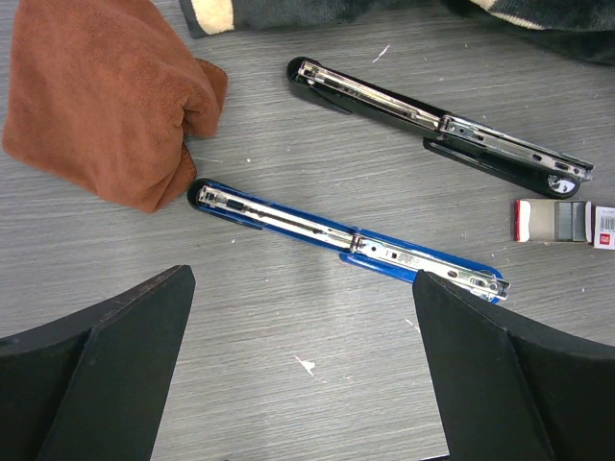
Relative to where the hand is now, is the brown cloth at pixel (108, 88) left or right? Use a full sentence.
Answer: Relative to the gripper, the brown cloth at pixel (108, 88) is on the left.
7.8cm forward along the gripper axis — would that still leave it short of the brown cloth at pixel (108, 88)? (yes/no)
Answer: Yes.
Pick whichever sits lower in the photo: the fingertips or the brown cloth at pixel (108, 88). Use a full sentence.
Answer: The fingertips are lower in the photo.
